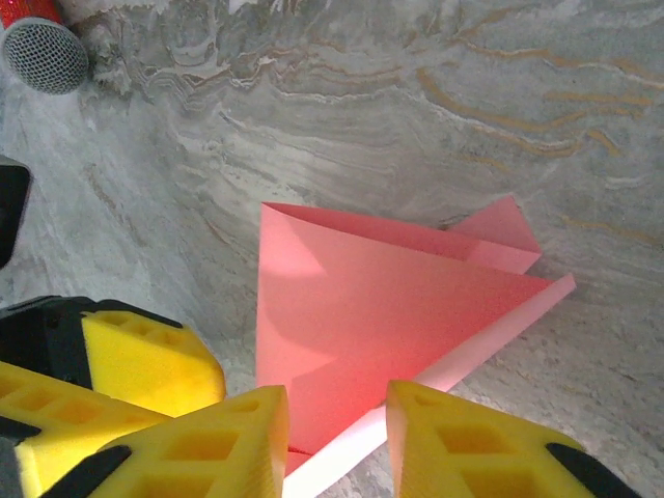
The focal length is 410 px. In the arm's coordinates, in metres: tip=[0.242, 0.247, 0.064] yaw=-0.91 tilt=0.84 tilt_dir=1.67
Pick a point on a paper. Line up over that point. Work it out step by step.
Paper: pixel (385, 311)
Where the gripper would land: (413, 368)
Error right in the image: about -0.005 m
Error up in the image: about 0.016 m
Image right, in the arm's axes = (cos(yaw), sin(yaw)) = (cos(-0.91), sin(-0.91)) = (0.614, -0.790)
Image up, in the arm's axes = (-sin(yaw), cos(yaw)) = (0.790, 0.614)
Move = error right * image right + error up * image up = -0.005 * (0.614, -0.790) + 0.016 * (0.790, 0.614) = (0.010, 0.014) m
New position = tip + move = (0.242, 0.247) + (0.010, 0.014) = (0.252, 0.261) m
Length of the move = sqrt(0.010^2 + 0.014^2) = 0.017 m
Lined up already (within 0.02 m)? 0.017 < 0.02, so yes
